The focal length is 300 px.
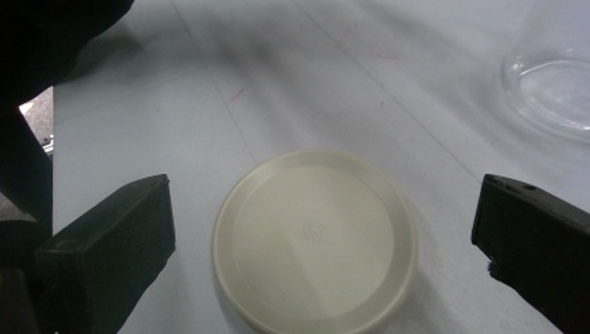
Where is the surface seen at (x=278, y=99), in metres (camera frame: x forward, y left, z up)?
(0.190, 0.010, 0.042)

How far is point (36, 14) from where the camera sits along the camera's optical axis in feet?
0.567

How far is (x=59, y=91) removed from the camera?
21.2cm

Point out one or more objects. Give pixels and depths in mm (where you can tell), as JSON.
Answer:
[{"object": "clear glass jar", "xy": [553, 89]}, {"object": "white table", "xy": [306, 89], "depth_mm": 193}, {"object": "round cream lid", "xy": [315, 238], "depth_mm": 118}]

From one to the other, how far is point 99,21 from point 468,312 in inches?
9.92

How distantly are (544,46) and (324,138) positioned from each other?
0.162m

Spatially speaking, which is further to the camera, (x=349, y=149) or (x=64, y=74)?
(x=64, y=74)

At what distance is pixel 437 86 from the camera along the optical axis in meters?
0.184

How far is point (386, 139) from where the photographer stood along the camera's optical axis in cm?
16.5

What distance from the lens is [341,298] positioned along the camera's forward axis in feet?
0.346

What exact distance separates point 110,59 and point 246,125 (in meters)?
0.135

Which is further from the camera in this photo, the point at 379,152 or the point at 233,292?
the point at 379,152

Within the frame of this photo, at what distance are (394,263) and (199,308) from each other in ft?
0.262

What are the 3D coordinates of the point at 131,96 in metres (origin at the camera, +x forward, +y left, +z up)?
(0.203, 0.110, 0.047)

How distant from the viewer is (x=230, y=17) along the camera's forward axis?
0.249 meters

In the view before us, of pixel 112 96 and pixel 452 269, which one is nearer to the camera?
pixel 452 269

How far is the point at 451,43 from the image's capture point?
20.7 cm

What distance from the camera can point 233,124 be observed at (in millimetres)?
181
